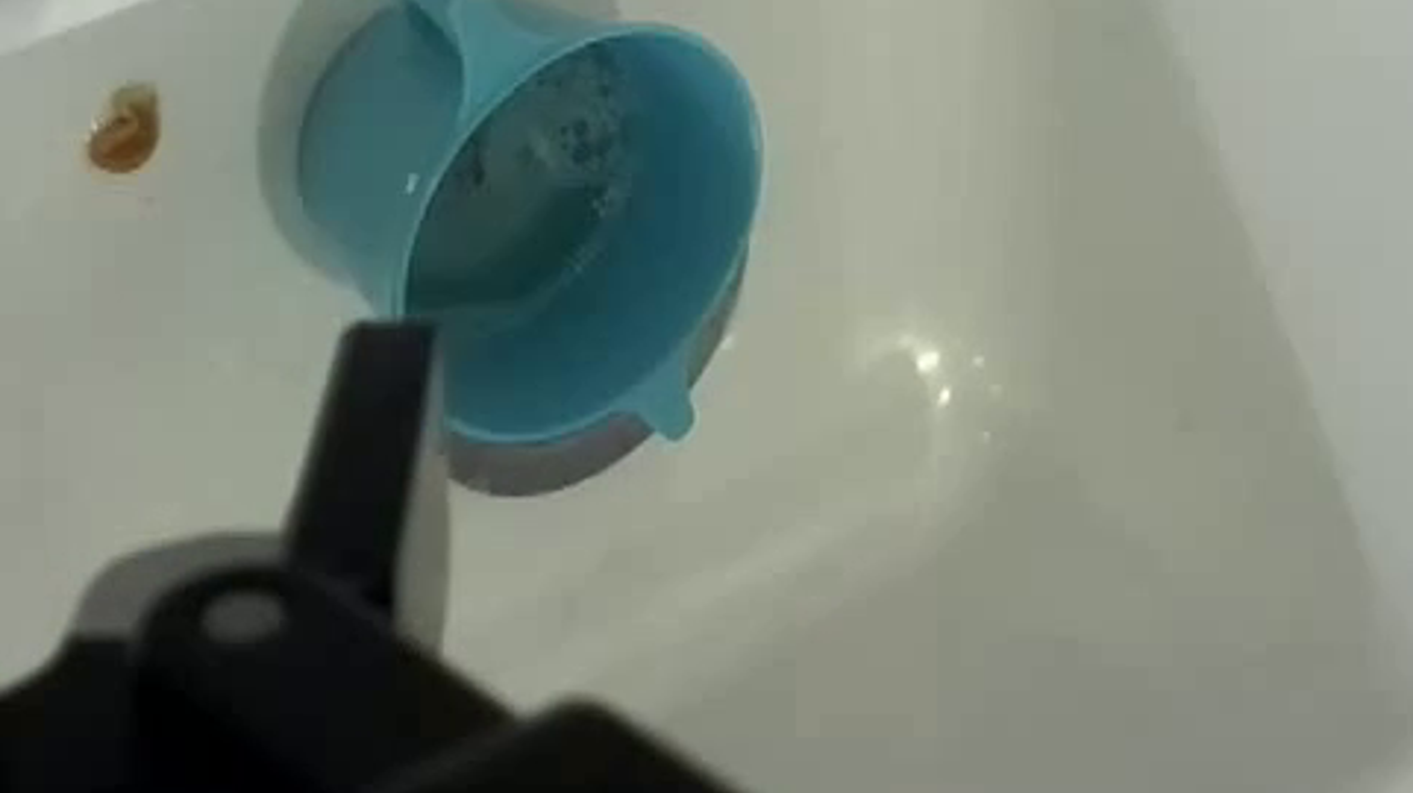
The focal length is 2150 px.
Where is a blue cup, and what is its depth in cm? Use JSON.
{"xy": [671, 221], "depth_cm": 49.7}
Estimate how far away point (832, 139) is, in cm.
58.6
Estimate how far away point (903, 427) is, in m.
0.637
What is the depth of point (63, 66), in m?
0.436
